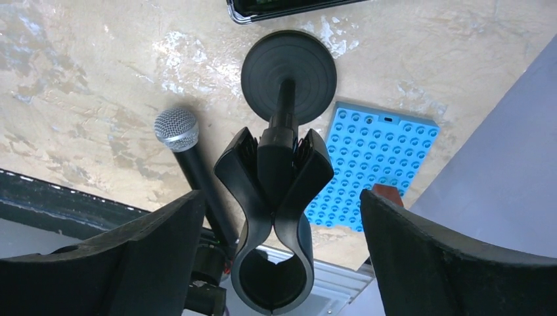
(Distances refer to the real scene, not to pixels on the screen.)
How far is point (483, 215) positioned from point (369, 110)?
0.187 m

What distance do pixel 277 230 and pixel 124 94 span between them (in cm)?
31.5

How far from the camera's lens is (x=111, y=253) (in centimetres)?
7.3

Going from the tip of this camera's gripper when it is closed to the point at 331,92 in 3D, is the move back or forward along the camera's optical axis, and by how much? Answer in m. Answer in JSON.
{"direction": "forward", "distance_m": 0.179}

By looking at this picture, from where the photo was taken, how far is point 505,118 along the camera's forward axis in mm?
333

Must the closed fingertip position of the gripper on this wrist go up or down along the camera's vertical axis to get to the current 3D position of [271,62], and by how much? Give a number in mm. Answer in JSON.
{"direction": "up", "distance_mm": 134}

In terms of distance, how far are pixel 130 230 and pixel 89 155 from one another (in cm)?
39.3

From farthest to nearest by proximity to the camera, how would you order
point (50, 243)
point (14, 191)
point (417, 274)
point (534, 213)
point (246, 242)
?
point (50, 243), point (14, 191), point (534, 213), point (246, 242), point (417, 274)

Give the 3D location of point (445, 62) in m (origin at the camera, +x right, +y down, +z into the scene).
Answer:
(0.180, -0.110, 0.315)

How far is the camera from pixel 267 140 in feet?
0.449

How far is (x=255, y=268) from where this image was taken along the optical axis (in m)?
0.164

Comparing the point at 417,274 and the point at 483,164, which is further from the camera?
the point at 483,164

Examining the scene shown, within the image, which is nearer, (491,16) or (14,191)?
(491,16)

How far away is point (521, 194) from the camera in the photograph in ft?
1.003

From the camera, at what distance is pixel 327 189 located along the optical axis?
397 millimetres

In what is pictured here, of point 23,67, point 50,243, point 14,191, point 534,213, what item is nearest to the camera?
point 534,213

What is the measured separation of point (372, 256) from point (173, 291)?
0.085 meters

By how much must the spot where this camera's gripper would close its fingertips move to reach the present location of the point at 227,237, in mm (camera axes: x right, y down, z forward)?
(-90, 97, 318)

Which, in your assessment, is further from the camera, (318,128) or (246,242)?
(318,128)

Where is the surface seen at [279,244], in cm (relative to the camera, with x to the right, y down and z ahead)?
(-0.8, 14.4, 49.8)

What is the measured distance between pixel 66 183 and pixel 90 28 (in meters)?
0.258

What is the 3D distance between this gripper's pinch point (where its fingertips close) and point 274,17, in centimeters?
20.4

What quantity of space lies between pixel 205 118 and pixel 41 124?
0.762 ft

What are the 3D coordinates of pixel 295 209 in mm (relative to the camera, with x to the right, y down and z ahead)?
(6, 23, 137)

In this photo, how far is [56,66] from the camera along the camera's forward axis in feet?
1.117

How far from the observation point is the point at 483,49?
0.306 metres

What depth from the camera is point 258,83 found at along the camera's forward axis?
1.061 feet
